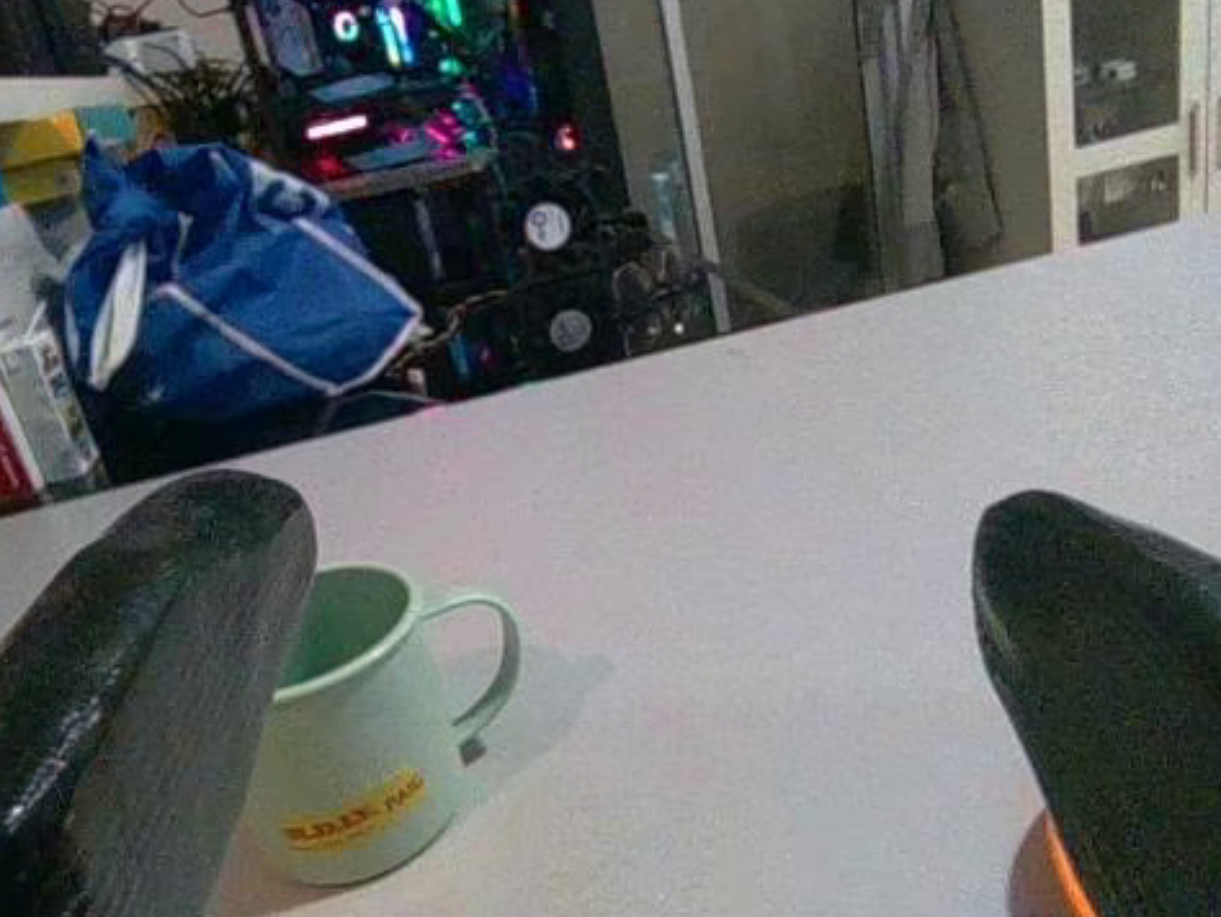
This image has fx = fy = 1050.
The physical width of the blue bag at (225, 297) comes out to 25.7 cm.
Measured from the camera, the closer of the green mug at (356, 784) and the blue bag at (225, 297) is the green mug.
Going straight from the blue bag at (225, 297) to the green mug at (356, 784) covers 58.3 cm.
